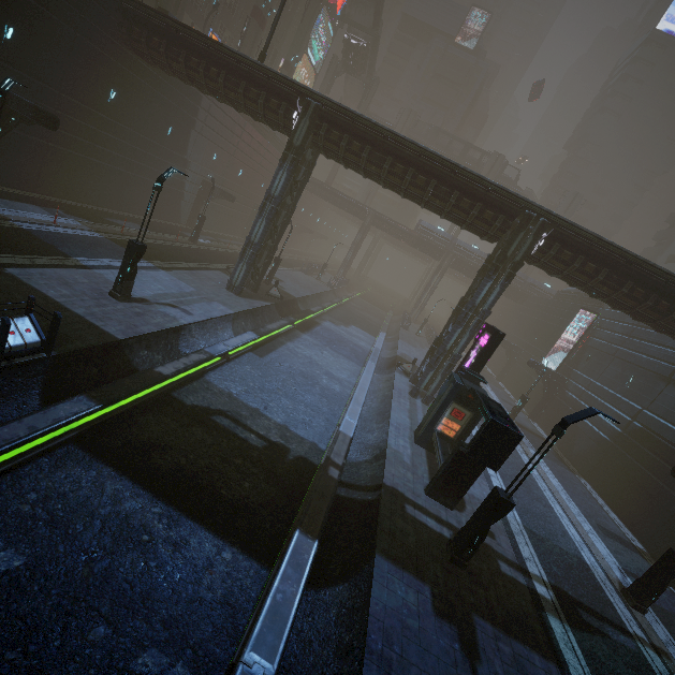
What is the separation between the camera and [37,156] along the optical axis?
20016 mm

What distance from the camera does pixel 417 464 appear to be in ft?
45.4

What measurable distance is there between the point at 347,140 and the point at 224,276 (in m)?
12.4

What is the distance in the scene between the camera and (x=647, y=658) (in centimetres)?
1009

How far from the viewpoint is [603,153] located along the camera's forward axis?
6666 cm

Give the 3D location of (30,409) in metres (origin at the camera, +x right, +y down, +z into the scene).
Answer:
(-7.64, 1.79, 8.50)

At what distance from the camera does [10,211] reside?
16486 millimetres

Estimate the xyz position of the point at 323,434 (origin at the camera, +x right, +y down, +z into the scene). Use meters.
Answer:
(-0.59, 4.10, 14.54)

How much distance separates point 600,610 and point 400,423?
9.06 m

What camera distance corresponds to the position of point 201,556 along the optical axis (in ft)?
24.9

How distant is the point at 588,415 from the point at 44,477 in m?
12.5

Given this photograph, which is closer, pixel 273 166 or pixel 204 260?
pixel 204 260

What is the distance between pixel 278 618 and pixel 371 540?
3399 mm

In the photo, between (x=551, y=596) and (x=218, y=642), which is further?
(x=551, y=596)

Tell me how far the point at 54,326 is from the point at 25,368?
3.99 ft

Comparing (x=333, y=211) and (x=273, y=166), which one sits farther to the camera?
(x=333, y=211)

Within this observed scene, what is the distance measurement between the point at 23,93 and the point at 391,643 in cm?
2804

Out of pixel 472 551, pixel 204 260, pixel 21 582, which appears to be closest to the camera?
pixel 21 582

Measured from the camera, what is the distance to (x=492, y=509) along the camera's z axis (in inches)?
360

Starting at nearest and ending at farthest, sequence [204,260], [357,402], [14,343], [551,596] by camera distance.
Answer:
[14,343] < [551,596] < [357,402] < [204,260]

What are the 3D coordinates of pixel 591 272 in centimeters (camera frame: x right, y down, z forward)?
(1306, -336, 1772)

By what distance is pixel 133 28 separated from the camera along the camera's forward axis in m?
19.9

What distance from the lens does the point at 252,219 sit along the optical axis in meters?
45.9
